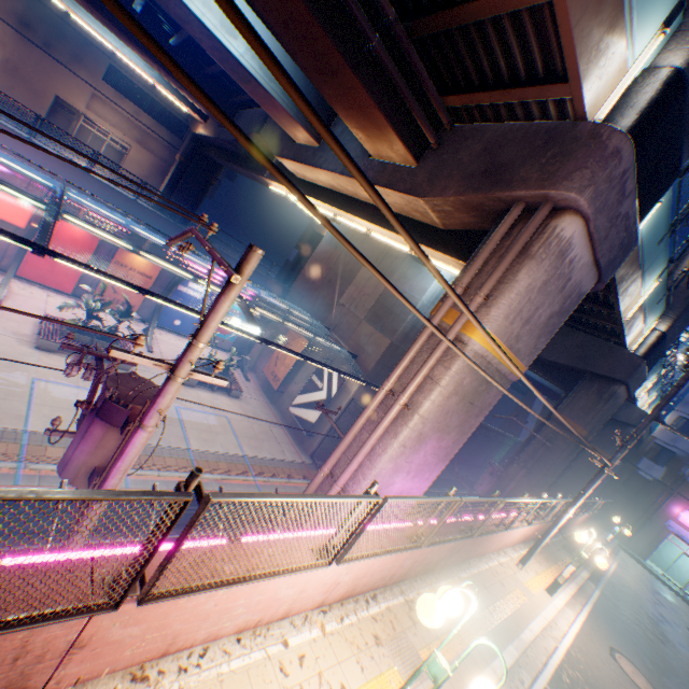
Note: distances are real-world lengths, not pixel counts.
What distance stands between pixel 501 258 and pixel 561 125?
2.81 meters

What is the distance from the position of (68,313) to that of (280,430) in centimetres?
1396

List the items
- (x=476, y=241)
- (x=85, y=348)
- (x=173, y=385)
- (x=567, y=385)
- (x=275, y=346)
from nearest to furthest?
(x=173, y=385) → (x=85, y=348) → (x=476, y=241) → (x=275, y=346) → (x=567, y=385)

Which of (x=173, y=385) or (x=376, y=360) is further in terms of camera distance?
(x=376, y=360)

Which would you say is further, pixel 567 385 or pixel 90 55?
pixel 90 55

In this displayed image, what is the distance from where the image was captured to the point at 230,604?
12.2 ft

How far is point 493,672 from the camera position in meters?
6.26

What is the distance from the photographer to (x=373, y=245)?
24531 millimetres

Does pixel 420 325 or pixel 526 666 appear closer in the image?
pixel 526 666

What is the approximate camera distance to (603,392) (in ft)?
55.1

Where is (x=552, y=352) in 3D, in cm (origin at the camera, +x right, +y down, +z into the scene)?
(1105, 43, 1828)

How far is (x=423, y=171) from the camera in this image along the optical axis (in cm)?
887

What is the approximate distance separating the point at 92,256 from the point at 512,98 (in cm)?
2297

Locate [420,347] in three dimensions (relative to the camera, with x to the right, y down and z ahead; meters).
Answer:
(1.70, 0.06, 7.74)

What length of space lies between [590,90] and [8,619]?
32.8 ft

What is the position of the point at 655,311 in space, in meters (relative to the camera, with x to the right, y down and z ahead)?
(14.19, -1.50, 15.74)

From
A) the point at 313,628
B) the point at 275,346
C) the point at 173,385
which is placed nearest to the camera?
the point at 173,385

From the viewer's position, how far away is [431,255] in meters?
10.4

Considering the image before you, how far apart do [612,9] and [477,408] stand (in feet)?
25.6

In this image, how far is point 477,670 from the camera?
607 centimetres

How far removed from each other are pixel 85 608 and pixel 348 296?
22682mm

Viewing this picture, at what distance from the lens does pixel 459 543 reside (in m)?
7.88

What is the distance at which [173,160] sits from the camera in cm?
3781
